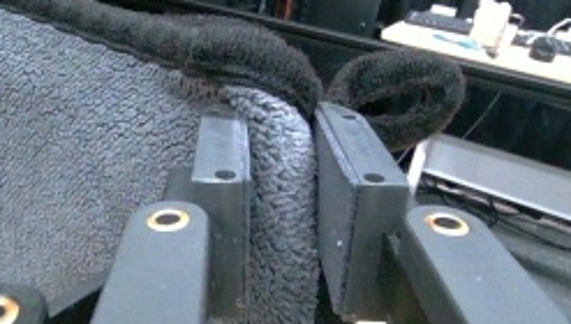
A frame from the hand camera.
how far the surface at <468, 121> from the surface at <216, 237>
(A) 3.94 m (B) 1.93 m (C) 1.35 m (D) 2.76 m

B

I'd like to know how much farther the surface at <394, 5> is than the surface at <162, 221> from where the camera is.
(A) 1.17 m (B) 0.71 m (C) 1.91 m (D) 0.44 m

C

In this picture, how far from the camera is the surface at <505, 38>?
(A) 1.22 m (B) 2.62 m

A

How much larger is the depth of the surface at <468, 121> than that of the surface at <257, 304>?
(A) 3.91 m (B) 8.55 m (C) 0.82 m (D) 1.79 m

D

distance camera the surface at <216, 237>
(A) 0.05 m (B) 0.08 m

B

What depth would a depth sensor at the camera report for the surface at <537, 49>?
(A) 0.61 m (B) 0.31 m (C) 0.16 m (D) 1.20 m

D

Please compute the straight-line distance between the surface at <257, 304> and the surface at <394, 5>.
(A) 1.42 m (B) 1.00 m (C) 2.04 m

C

